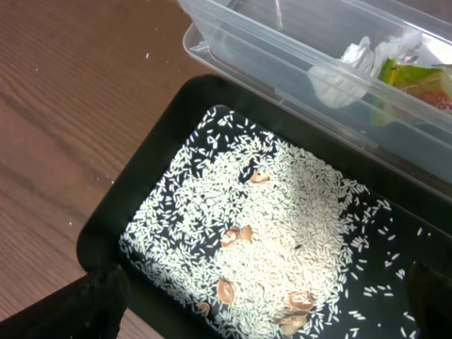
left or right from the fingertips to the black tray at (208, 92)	left
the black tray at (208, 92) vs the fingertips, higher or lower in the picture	higher
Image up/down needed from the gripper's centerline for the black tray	up
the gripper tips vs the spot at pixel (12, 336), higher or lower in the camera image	higher
